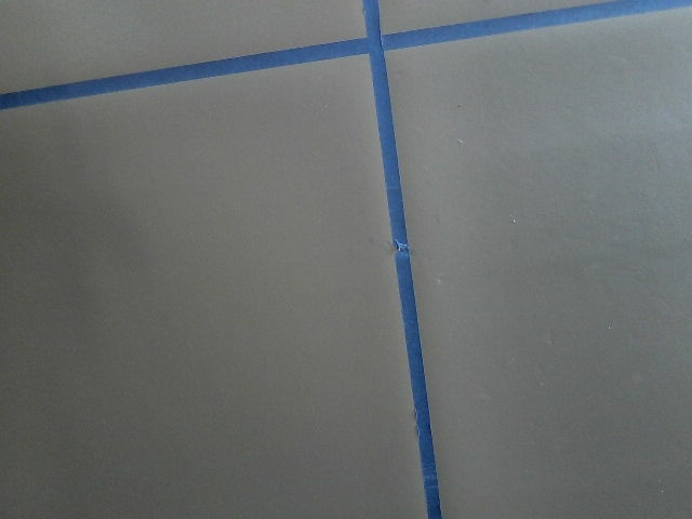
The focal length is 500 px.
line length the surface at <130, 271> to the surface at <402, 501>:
24.8 centimeters
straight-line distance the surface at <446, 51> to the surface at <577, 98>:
9.0 centimeters
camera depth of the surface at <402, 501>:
35.7 centimeters
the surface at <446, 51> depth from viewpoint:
32.1 centimeters
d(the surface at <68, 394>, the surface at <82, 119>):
18.9 centimeters
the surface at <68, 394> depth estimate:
35.3 centimeters
